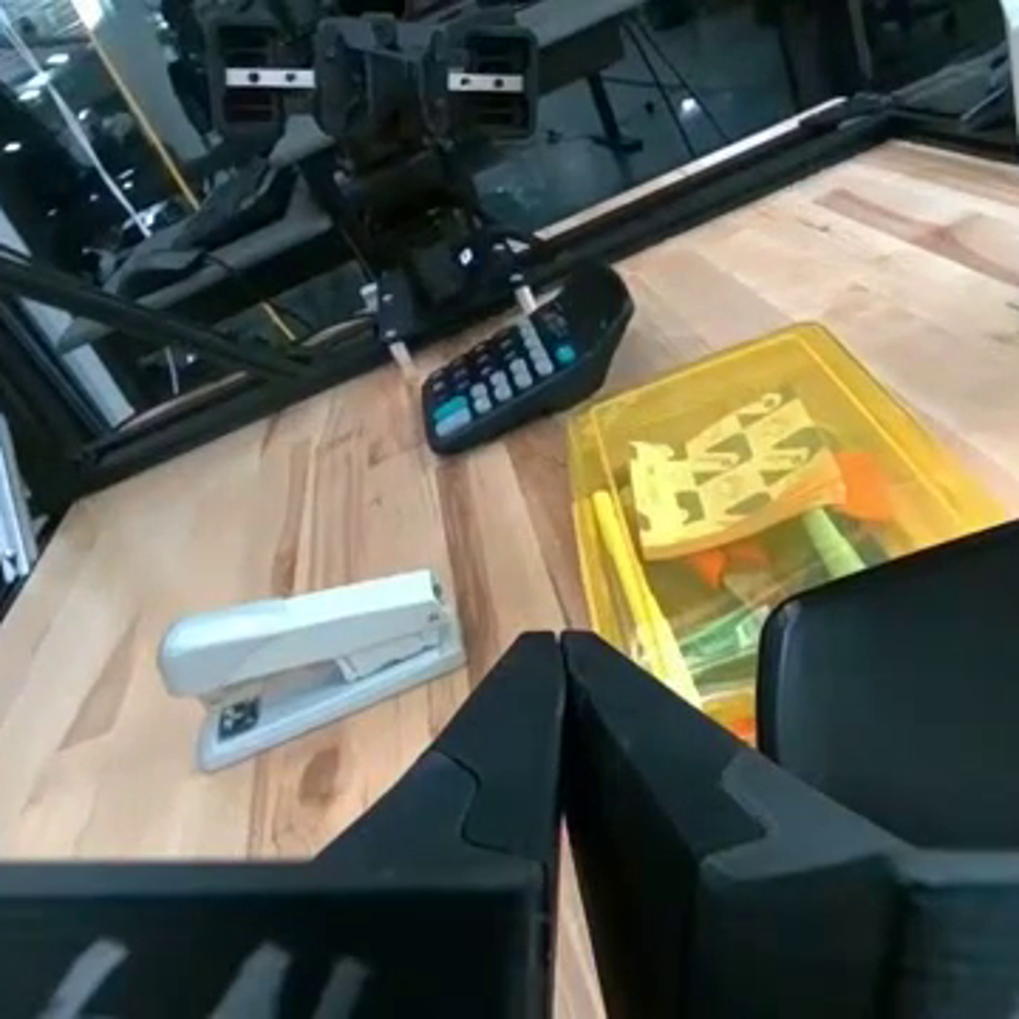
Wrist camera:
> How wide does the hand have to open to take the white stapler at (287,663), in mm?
about 54 millimetres
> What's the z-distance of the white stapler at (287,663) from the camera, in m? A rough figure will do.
about 0.37 metres
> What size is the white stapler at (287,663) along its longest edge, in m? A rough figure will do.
about 0.11 metres
